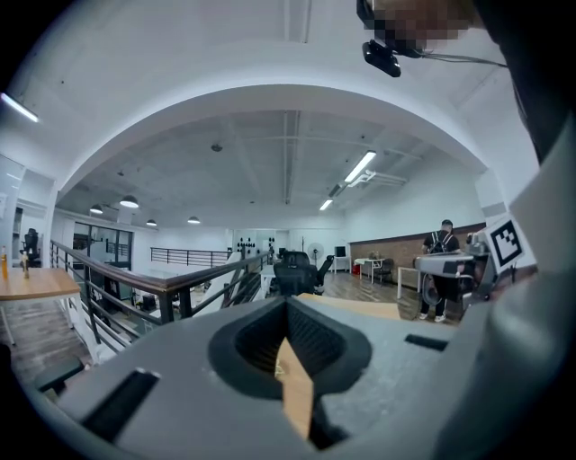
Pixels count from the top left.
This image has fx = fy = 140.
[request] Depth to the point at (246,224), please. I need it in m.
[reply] 5.12 metres
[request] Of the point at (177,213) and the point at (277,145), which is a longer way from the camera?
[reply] The point at (177,213)
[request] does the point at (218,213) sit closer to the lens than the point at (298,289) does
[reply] No
